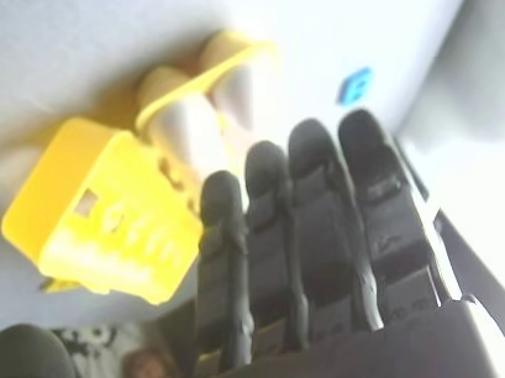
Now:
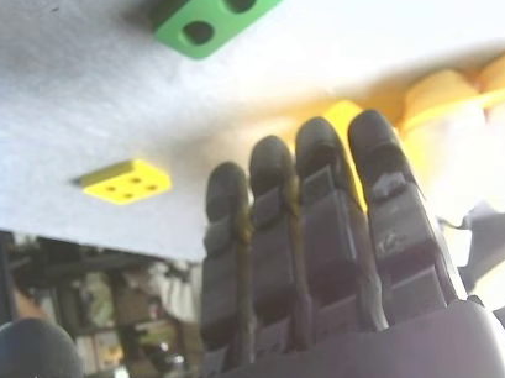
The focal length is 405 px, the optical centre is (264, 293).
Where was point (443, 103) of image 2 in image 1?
[162, 93]
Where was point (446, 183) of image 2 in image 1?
[198, 165]
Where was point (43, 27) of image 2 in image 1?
out of view
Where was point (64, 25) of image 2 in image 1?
out of view
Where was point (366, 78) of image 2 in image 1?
[78, 90]
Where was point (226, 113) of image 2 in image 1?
out of view
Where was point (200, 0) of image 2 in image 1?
out of view
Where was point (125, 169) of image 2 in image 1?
out of view
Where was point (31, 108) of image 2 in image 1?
out of view
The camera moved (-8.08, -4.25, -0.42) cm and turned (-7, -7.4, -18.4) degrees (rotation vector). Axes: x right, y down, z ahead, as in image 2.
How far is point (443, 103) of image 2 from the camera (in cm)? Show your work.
Same point in image 1: (162, 93)
Lens distortion: small
With the camera's turn undone = (162, 93) rotated by (7, 7.4, 18.4) degrees = (290, 16)
Parallax in x = 290 - 443 = -153 px
Pixels from centre = 290 - 264 = 26 px
Depth = (focal length * move right - pixels from centre * move ahead) / parallax = (405 * (-8.08) - 26 * (-0.42)) / (-153) = (-3272.4 - (-10.92)) / (-153) = -3261.48 / (-153) = 21.3 cm
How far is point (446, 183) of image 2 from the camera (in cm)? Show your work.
Same point in image 1: (198, 165)
Lens distortion: small
With the camera's turn undone = (198, 165) rotated by (7, 7.4, 18.4) degrees = (302, 103)
Parallax in x = 302 - 446 = -144 px
Pixels from centre = 302 - 264 = 38 px
Depth = (focal length * move right - pixels from centre * move ahead) / parallax = (405 * (-8.08) - 38 * (-0.42)) / (-144) = (-3272.4 - (-15.96)) / (-144) = -3256.44 / (-144) = 22.6 cm
